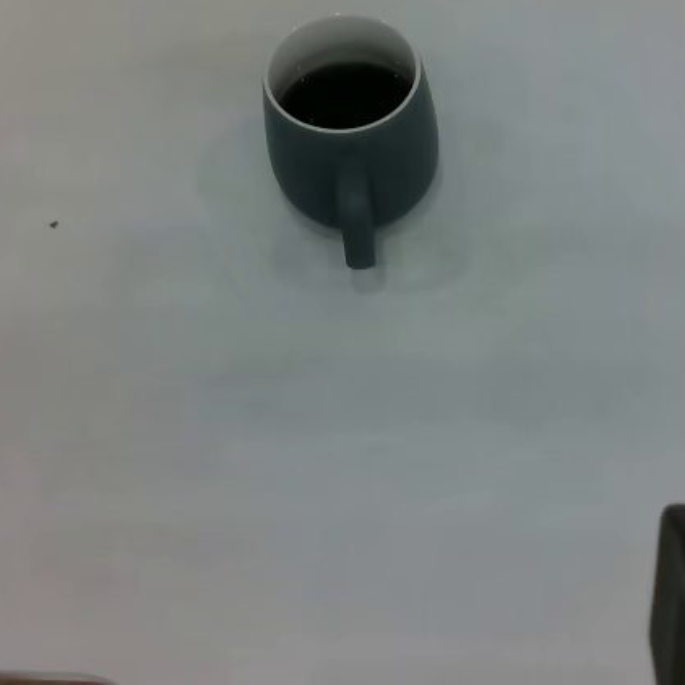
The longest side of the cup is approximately 13.9 centimetres.
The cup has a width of 8.9 centimetres.
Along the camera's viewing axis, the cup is 49.4 centimetres out.
